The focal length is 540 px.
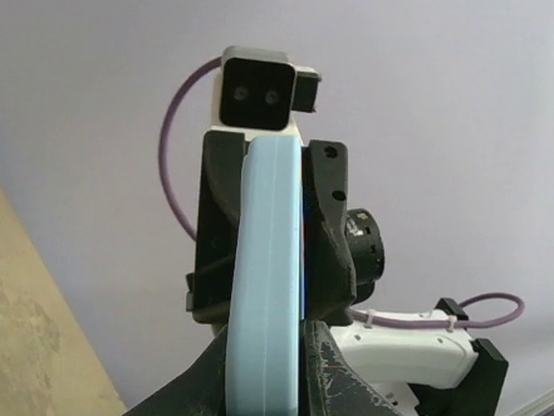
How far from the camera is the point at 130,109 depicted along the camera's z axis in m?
0.807

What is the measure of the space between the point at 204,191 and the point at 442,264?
0.630 meters

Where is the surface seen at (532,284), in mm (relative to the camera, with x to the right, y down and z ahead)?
(409, 123, 835)

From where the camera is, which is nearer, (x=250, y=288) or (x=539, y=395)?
(x=250, y=288)

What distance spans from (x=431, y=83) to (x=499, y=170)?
0.564 ft

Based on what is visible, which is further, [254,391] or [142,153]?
[142,153]

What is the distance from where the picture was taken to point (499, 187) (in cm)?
83.1

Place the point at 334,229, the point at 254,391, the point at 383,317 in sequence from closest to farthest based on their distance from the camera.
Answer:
the point at 254,391 → the point at 334,229 → the point at 383,317

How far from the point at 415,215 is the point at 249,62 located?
0.573m

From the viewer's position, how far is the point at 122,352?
80.6 cm

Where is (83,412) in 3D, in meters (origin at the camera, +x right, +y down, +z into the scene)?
(-0.230, 0.244, 0.639)

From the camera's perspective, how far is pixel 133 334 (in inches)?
31.76

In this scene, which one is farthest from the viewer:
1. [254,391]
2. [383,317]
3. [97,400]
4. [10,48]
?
[10,48]

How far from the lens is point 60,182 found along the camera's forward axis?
0.802 m

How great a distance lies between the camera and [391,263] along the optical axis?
824mm

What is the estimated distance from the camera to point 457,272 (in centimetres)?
83.0

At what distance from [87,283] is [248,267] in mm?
763

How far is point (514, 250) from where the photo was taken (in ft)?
2.734

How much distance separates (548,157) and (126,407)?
0.745 m

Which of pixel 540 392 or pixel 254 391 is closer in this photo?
pixel 254 391

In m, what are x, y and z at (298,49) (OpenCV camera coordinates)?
(0.033, -0.234, 0.818)

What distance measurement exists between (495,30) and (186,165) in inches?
20.28

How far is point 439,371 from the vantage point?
479mm
